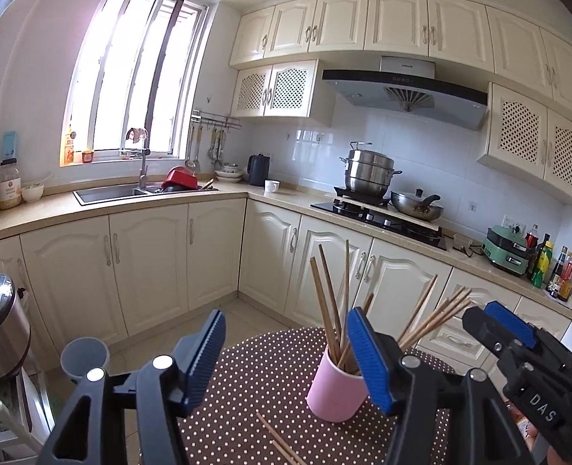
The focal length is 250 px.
Quick one: depth of point [399, 145] (cm)?
145.1 cm
Compute the depth of point [374, 85] in camera coordinates. I need it in cm.
108.6 cm
Please report the distance between the lens and point [307, 358]. I need it in cm.
39.8 cm
What distance is point [250, 185] from the camera at (cm)?
183.1 cm
What's the range from the camera to point [201, 209] (cm)?
124.9 cm
Out of point [396, 364] and point [133, 324], which is closer in?
Point [396, 364]
How far apart, point to point, are point [307, 358] and point [250, 185] (cm)?
157.9 cm
